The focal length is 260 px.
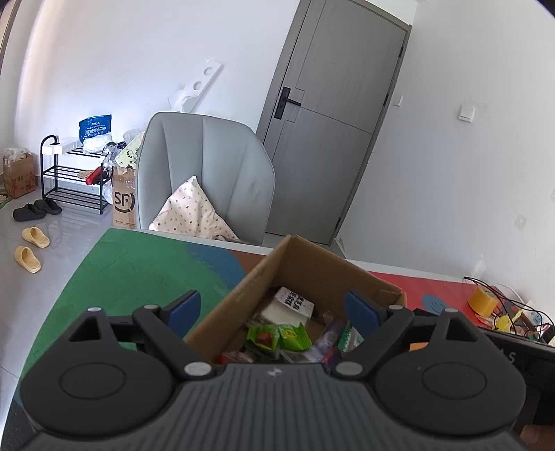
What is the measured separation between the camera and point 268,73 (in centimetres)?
149.8

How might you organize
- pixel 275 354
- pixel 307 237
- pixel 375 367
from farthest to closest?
pixel 307 237, pixel 275 354, pixel 375 367

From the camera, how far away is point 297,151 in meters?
1.801

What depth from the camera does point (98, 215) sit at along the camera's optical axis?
1.581 meters

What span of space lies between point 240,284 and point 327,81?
179.7cm

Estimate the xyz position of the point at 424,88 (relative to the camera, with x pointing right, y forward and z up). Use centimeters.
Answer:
(96.8, 127.6, 93.2)

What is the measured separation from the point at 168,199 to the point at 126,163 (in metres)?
0.904

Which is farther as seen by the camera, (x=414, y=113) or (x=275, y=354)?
(x=414, y=113)

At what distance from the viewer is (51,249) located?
1139 mm

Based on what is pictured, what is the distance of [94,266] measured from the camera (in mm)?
290

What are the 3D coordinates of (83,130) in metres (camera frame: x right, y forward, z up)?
(-1.318, 1.319, 0.701)

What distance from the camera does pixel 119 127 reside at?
150.7 centimetres

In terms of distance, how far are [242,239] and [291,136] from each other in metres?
1.116

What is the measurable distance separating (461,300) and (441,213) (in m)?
0.758

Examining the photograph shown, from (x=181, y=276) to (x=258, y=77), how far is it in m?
1.596

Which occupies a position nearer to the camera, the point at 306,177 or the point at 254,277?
the point at 254,277

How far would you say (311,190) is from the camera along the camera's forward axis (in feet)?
6.472

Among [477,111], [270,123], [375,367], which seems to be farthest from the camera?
[270,123]

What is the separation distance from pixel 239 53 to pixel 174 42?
0.458m

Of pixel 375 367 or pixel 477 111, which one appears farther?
pixel 477 111

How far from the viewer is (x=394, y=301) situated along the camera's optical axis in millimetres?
273

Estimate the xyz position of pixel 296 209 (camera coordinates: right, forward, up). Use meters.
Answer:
(0.177, 2.036, 0.185)

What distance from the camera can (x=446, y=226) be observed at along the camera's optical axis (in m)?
1.062
